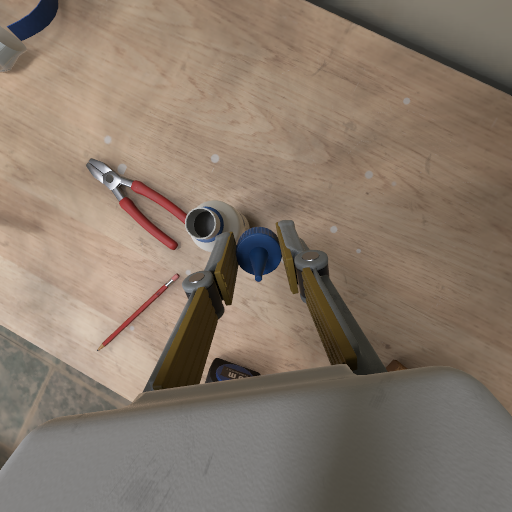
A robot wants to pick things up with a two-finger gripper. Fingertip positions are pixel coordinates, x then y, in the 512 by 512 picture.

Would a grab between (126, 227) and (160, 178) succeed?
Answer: Yes

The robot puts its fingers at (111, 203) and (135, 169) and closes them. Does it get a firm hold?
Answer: Yes

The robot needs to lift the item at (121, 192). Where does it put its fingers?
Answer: [[125, 219], [153, 179]]

